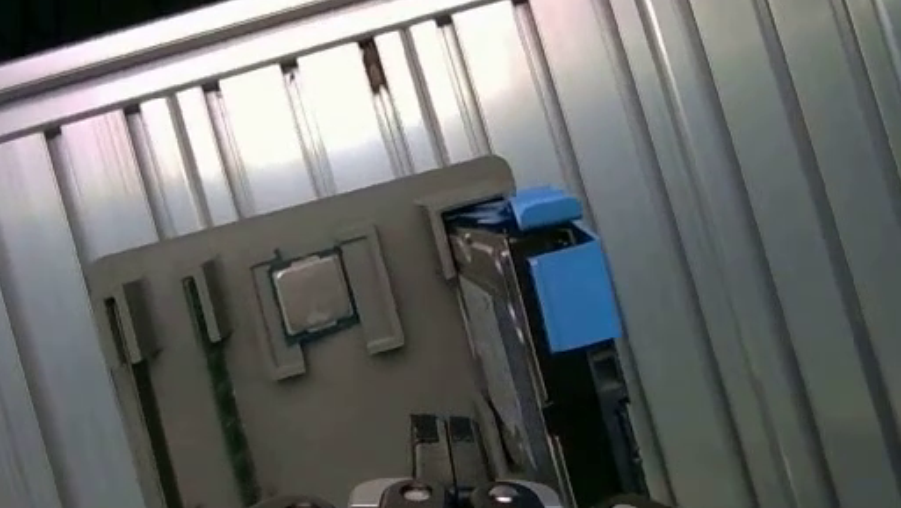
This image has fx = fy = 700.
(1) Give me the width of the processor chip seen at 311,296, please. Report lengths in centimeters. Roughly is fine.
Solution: Around 3 centimeters, I'd say.
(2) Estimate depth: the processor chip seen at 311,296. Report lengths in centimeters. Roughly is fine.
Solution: Looks like 32 centimeters.
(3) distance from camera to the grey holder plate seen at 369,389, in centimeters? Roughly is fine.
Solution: About 33 centimeters.
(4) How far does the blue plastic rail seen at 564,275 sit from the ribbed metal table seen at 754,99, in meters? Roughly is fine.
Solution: Just about 0.23 meters.
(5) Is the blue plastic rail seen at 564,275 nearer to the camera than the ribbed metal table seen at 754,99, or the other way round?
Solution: The blue plastic rail is closer to the camera.
